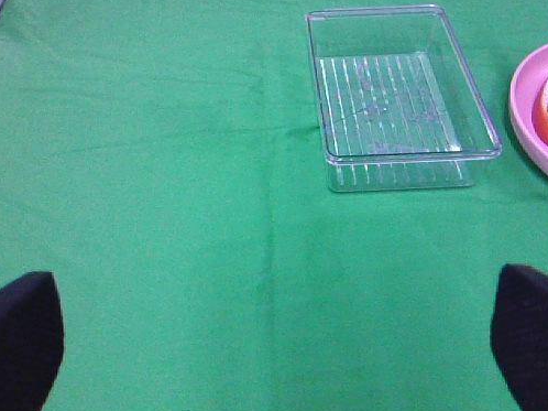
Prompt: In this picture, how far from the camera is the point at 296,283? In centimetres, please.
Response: 39.7 cm.

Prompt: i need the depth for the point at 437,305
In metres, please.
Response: 0.386 m.

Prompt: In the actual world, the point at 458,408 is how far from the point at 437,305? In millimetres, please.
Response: 67 mm.

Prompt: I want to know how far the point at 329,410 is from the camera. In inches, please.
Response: 13.7 in.

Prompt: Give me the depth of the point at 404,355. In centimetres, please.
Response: 36.7 cm.

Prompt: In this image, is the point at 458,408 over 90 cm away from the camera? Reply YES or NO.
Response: NO.

